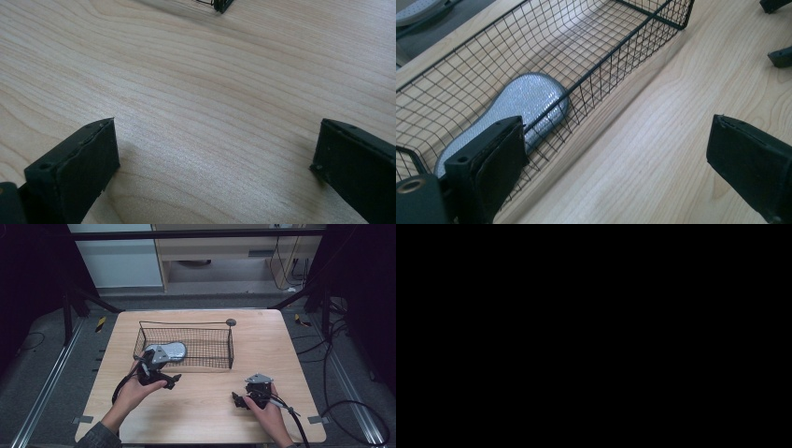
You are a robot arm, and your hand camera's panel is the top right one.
Tell me the distance between the camera and the grey insole seen at (511, 108). Use centimeters. A rough figure will do. Spell it out. Answer: Twenty-four centimetres
Give the depth of point (725, 199) relative to the camera. Use centimeters. A rough figure will do. Spell it out. Answer: Eighteen centimetres
Which has the larger distance to the camera, point (741, 40) or point (694, 118)? Answer: Point (741, 40)
Which is further off, point (443, 23) or point (714, 208)? Answer: Point (443, 23)
